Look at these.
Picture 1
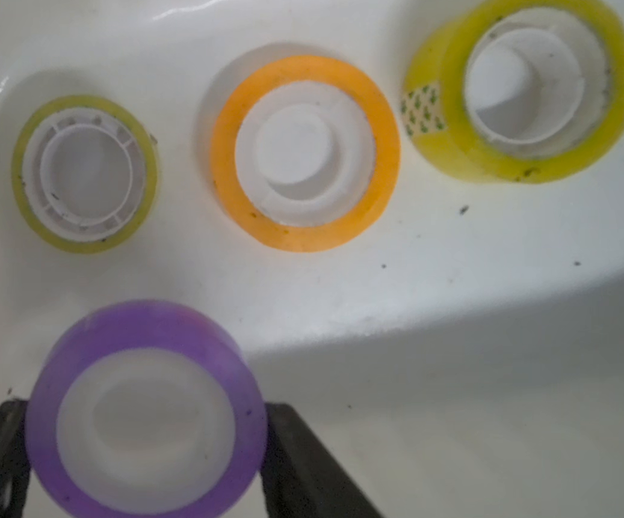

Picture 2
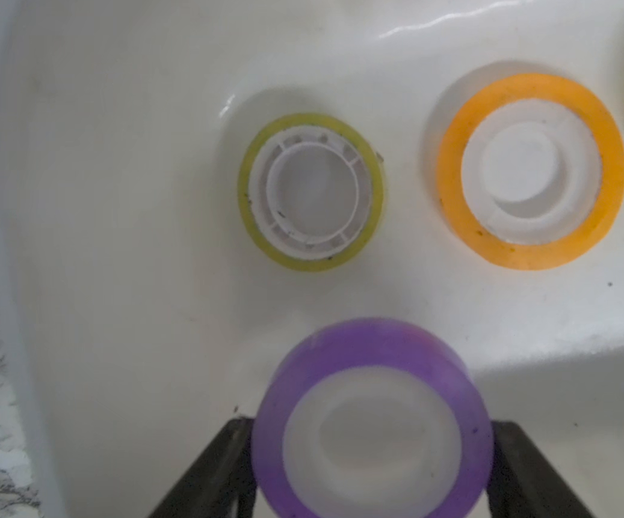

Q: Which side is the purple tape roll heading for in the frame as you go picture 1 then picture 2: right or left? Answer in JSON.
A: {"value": "right"}
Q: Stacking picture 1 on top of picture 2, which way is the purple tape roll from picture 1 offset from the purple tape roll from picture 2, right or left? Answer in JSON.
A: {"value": "left"}
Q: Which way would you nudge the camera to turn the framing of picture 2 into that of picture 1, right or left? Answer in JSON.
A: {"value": "right"}
